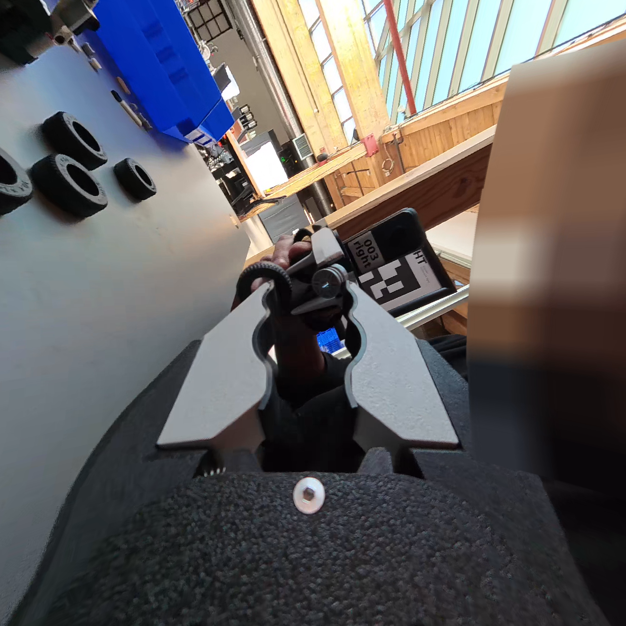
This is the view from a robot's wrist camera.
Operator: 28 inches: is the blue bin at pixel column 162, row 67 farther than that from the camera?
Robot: no
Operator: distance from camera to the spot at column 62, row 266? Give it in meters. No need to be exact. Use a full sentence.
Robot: Looking through the camera, the spot at column 62, row 266 is about 0.12 meters away.
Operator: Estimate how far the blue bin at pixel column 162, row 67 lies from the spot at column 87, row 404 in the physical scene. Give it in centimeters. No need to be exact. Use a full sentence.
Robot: A string stretched from the spot at column 87, row 404 to the blue bin at pixel column 162, row 67 would measure 44 centimeters.
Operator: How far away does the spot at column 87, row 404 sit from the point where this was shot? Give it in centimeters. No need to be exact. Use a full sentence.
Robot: The camera sees the spot at column 87, row 404 at a depth of 10 centimeters.
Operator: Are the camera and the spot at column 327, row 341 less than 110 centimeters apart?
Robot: no
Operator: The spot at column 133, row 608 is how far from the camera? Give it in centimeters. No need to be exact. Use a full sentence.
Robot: The range from the camera to the spot at column 133, row 608 is 4 centimeters.
